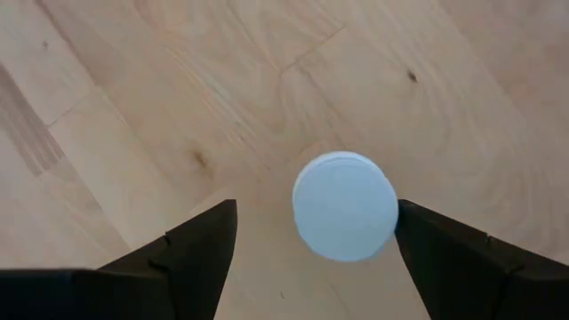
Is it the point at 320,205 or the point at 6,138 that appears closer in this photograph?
the point at 320,205

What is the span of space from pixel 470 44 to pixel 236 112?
138 millimetres

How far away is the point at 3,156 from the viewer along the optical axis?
0.641ft

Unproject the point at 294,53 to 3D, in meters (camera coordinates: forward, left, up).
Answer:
(0.169, -0.006, 0.063)

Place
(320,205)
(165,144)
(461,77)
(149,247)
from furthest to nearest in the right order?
(165,144) > (461,77) > (320,205) > (149,247)

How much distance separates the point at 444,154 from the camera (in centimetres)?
16.3

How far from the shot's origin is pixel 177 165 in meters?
0.18

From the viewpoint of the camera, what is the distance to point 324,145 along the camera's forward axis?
170 mm

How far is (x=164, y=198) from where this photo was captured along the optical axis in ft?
0.60

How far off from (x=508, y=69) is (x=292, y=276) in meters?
0.17

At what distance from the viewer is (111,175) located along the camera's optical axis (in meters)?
0.19

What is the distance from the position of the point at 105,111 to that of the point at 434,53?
203 mm

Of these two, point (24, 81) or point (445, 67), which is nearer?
point (445, 67)

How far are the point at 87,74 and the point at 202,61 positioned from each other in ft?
0.26

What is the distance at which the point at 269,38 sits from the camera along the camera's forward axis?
17.0 cm

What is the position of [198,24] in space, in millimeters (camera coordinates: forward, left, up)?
(174, 53, 83)

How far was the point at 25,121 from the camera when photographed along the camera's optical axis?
0.19 meters

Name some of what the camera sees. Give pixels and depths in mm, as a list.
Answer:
- pill bottle (345, 206): 97 mm
